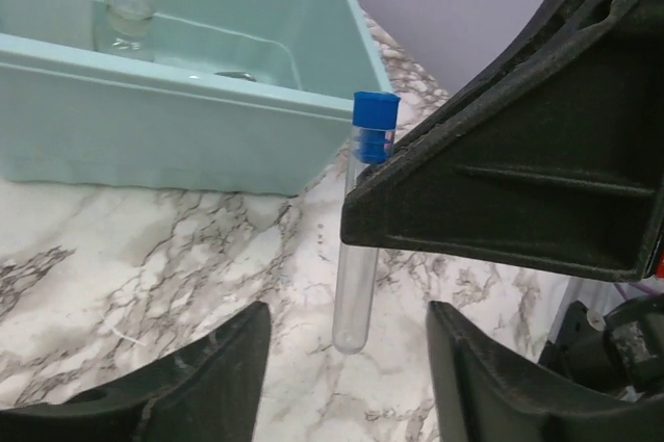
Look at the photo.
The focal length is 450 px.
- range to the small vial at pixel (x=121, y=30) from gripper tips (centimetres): 34.3
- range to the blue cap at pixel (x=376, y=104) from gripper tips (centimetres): 6.6
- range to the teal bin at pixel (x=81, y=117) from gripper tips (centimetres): 23.8
